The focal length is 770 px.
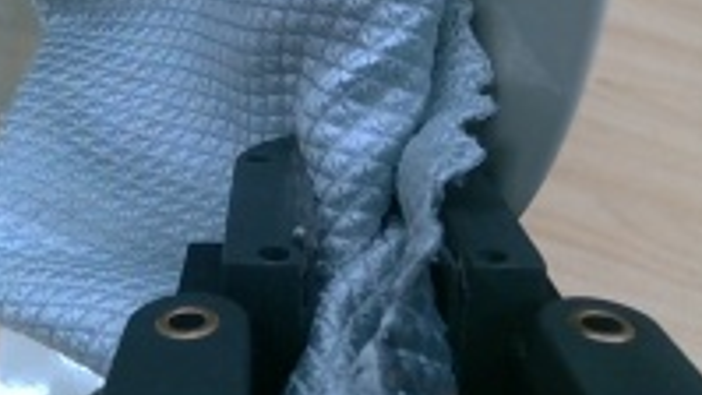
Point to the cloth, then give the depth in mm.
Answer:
[280, 40], 102 mm

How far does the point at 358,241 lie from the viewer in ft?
0.306

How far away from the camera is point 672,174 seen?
27.6 centimetres

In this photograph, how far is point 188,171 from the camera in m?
0.127

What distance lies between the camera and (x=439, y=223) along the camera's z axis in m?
0.090

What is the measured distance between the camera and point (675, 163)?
28.0cm

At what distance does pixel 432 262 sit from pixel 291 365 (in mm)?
20

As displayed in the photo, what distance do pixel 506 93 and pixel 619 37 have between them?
0.794 feet

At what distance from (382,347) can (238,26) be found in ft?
0.183

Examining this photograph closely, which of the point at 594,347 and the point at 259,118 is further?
the point at 259,118

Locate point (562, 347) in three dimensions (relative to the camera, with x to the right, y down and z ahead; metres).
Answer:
(0.019, 0.014, 0.071)

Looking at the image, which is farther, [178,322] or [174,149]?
[174,149]

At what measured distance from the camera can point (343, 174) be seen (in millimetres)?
94

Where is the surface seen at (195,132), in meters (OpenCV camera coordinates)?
(-0.026, -0.011, 0.126)

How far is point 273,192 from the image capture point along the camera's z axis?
0.306 ft

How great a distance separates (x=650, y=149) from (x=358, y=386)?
234 mm

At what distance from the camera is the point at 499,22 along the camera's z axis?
0.336 ft

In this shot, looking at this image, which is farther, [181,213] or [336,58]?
[181,213]
